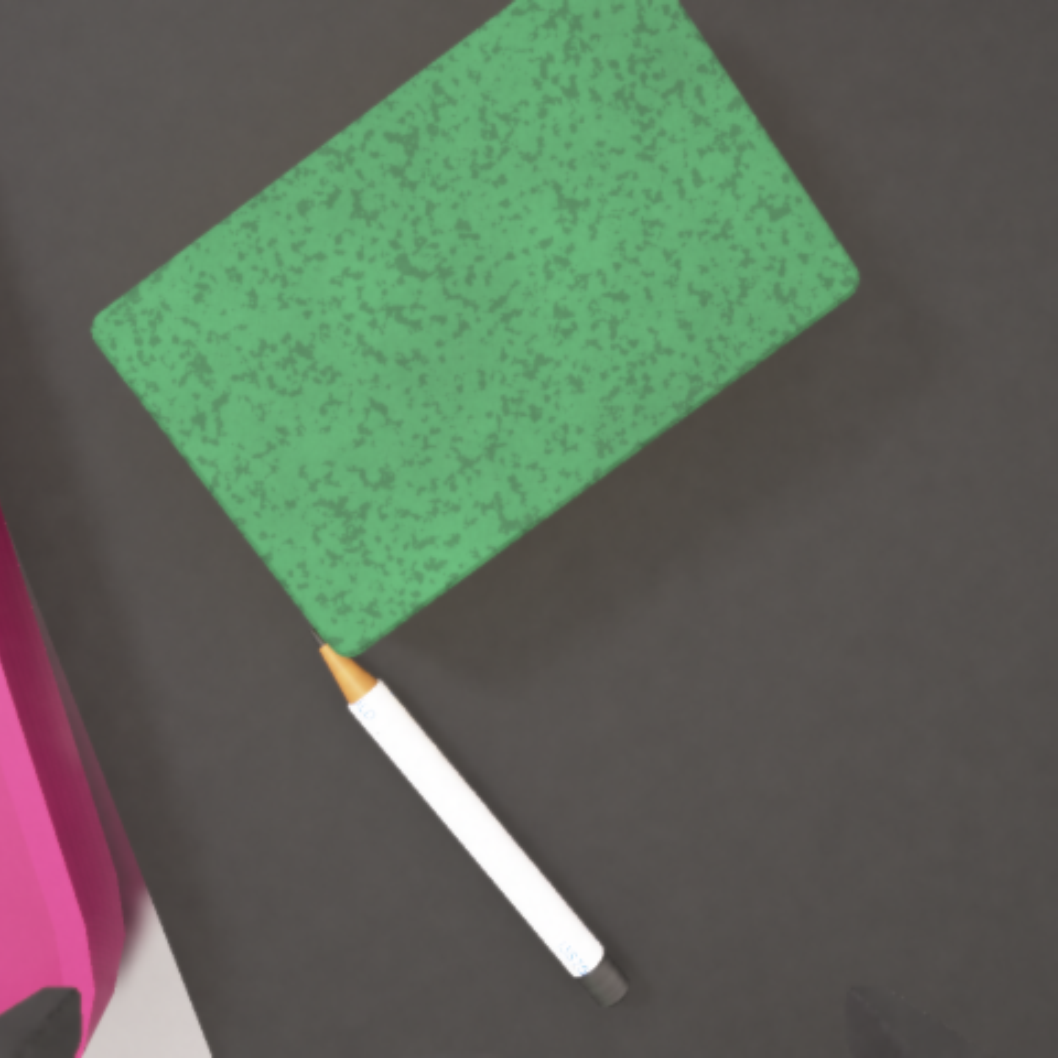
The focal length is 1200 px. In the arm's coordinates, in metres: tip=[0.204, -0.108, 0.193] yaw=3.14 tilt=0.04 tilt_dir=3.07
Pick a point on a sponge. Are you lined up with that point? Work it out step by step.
Sponge: pixel (477, 303)
Spot straight below the gripper: (444, 736)
Error right in the image ≈ 0.004 m
Error up in the image ≈ 0.082 m
Image right, in the arm's axes = (cos(yaw), sin(yaw)) = (cos(3.14), sin(3.14)) = (-1.000, 0.002)
Image up, in the arm's axes = (-sin(yaw), cos(yaw)) = (-0.002, -1.000)
Move = error right · image right + error up · image up = 0.004 · (-1.000, 0.002) + 0.082 · (-0.002, -1.000) = (-0.004, -0.082) m
Goal = tip + move = (0.204, -0.108) + (-0.004, -0.082) = (0.200, -0.190) m
Distance to move = √((-0.004)² + (-0.082)²) = 0.082 m
Lined up (within 0.02 m)? 0.082 ≥ 0.02, so no
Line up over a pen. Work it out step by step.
Pen: pixel (477, 829)
Spot straight below the gripper: (444, 736)
Error right in the image ≈ 0.006 m
Error up in the image ≈ -0.016 m
Image right, in the arm's axes = (cos(yaw), sin(yaw)) = (cos(3.14), sin(3.14)) = (-1.000, 0.002)
Image up, in the arm's axes = (-sin(yaw), cos(yaw)) = (-0.002, -1.000)
Move = error right · image right + error up · image up = 0.006 · (-1.000, 0.002) + (-0.016) · (-0.002, -1.000) = (-0.006, 0.016) m
Goal = tip + move = (0.204, -0.108) + (-0.006, 0.016) = (0.198, -0.092) m
Distance to move = √((-0.006)² + 0.016²) = 0.017 m
Lined up already (within 0.02 m)? 0.017 < 0.02, so yes
